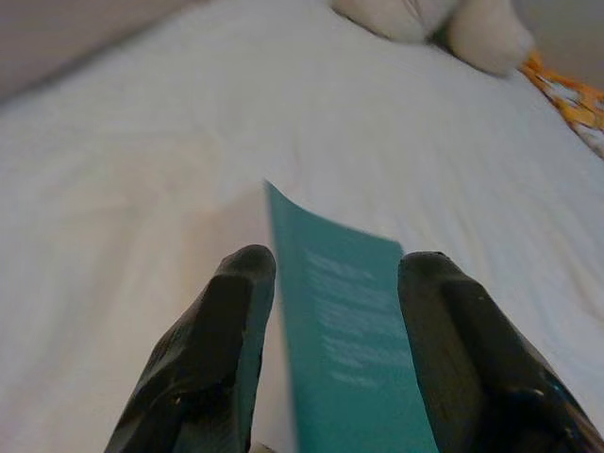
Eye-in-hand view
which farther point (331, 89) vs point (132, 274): point (331, 89)
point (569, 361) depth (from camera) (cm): 32.9
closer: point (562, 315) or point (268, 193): point (268, 193)
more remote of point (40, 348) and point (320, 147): point (320, 147)
